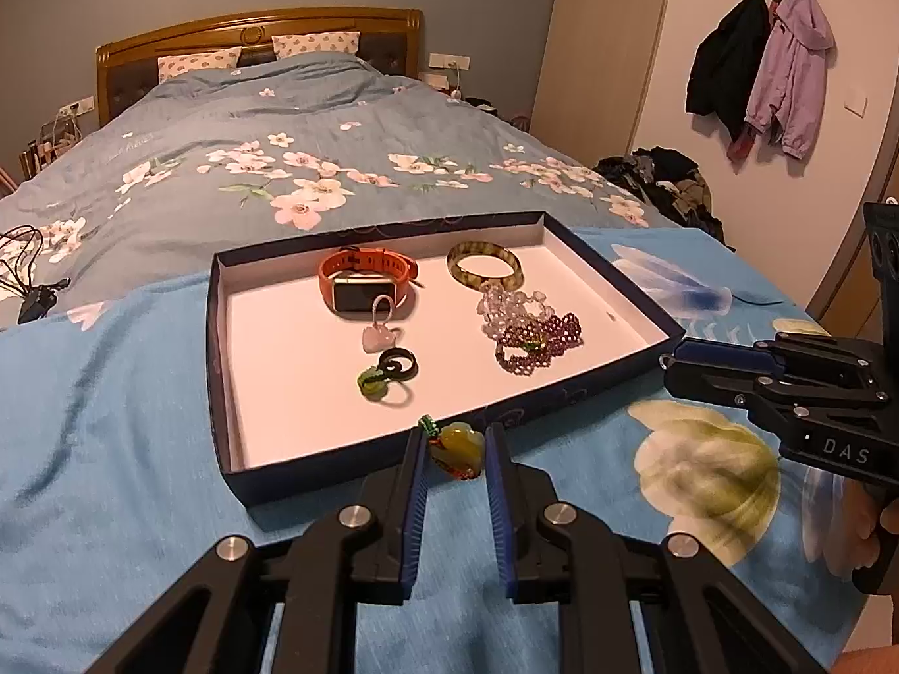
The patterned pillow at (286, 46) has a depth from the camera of 147.1 cm.
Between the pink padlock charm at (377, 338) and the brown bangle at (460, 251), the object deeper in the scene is the brown bangle.
